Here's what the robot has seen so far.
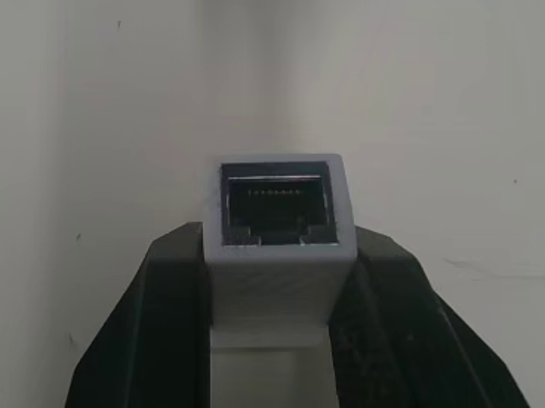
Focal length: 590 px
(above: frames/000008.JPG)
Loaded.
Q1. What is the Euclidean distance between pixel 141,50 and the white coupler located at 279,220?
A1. 2.8 in

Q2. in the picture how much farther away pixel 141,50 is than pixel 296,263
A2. 2.1 in

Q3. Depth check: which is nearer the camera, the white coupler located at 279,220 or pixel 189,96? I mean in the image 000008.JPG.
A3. the white coupler located at 279,220

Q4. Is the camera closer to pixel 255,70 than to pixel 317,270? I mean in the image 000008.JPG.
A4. nope

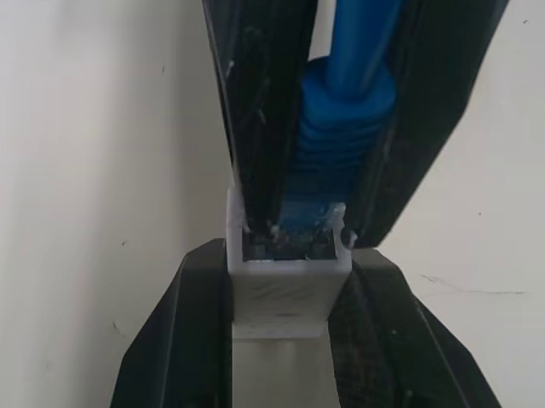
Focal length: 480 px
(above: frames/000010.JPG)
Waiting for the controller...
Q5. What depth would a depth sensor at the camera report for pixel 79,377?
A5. 4.2 in

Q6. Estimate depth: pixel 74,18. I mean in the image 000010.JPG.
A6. 5.4 in

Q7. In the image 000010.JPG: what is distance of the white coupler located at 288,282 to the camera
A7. 3.1 in

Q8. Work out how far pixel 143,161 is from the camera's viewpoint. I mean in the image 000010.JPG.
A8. 4.9 in

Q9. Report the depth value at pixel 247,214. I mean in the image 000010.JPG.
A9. 2.7 in

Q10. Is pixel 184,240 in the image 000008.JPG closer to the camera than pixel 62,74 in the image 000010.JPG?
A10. yep

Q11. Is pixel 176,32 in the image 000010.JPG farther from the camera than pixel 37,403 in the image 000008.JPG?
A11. yep

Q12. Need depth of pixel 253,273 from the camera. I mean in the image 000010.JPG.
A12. 3.0 in

